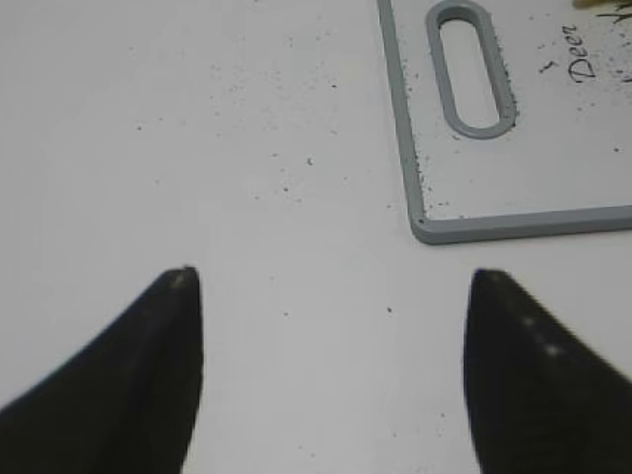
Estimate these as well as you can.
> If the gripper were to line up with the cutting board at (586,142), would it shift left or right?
Right
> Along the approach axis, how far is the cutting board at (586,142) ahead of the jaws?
0.264 m
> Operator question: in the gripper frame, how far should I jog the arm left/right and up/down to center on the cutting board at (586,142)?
Right 0.139 m, down 0.069 m
